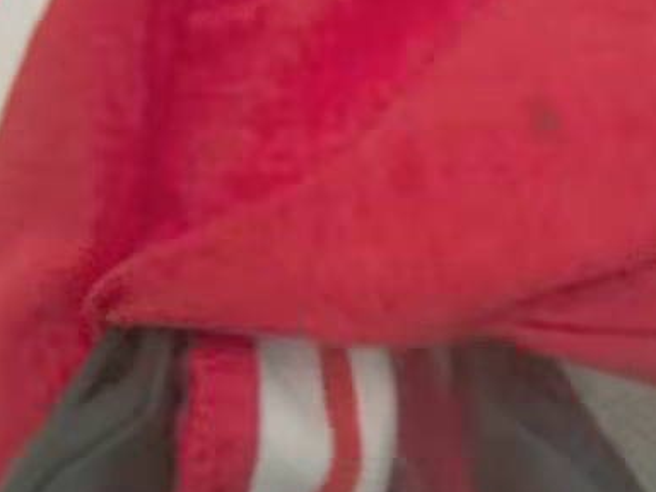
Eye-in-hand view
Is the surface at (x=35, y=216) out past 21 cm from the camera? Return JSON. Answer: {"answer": false}
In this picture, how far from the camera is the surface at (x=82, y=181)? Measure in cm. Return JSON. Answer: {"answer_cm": 10}
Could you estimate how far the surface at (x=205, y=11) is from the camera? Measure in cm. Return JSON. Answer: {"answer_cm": 11}
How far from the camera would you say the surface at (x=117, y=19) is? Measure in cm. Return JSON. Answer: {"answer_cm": 10}
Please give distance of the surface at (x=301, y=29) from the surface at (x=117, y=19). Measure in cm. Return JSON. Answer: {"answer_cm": 2}
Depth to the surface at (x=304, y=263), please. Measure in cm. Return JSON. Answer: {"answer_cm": 9}
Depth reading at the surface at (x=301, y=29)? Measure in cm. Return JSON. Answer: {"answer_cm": 10}
